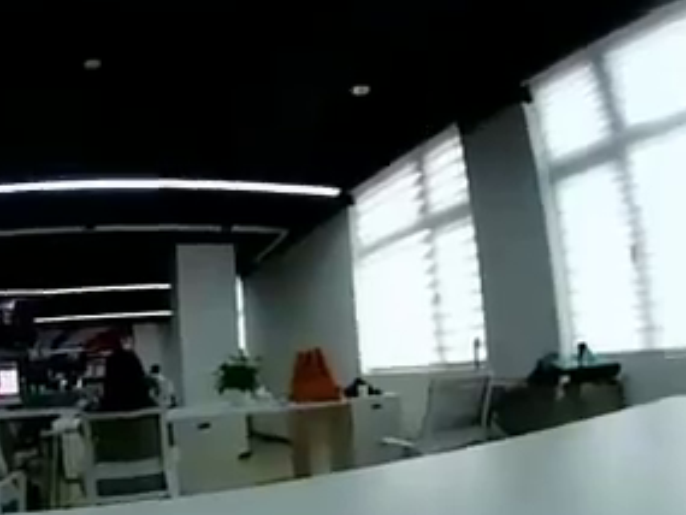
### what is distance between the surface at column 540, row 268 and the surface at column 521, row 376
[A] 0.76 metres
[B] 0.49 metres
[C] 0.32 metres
[A]

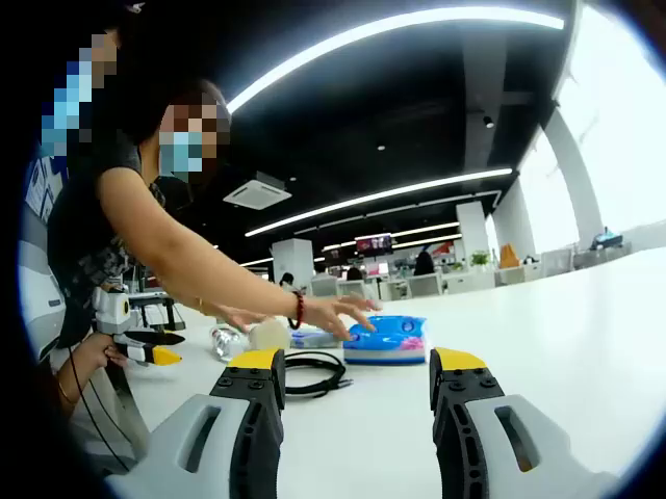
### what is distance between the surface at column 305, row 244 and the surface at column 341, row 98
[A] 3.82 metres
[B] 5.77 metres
[A]

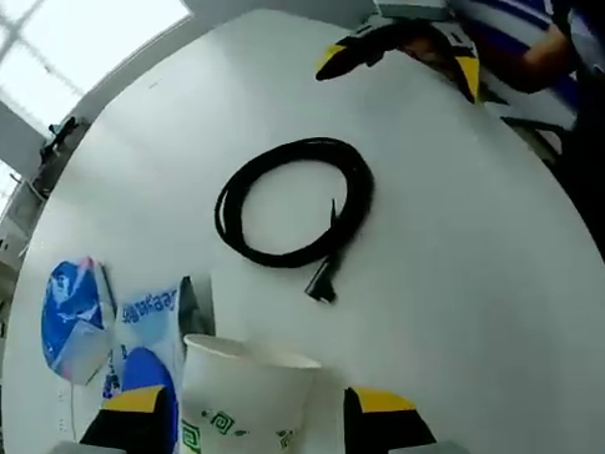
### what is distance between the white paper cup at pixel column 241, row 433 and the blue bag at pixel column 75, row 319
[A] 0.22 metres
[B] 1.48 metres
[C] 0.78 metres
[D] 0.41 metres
[A]

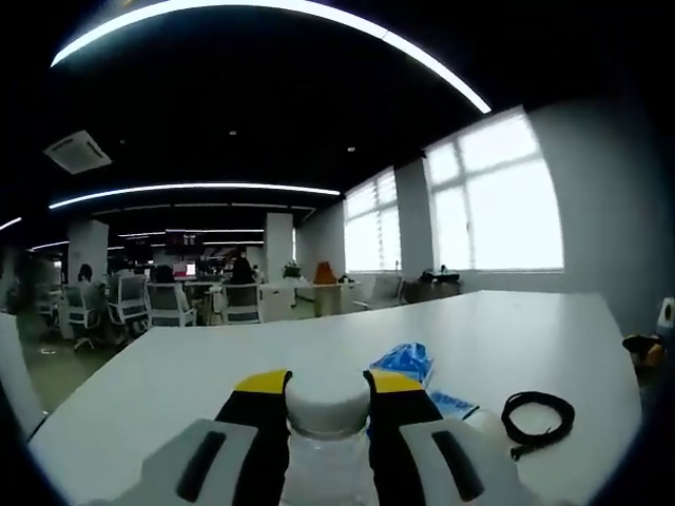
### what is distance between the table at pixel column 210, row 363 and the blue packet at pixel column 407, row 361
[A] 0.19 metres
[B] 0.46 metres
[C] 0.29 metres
[B]

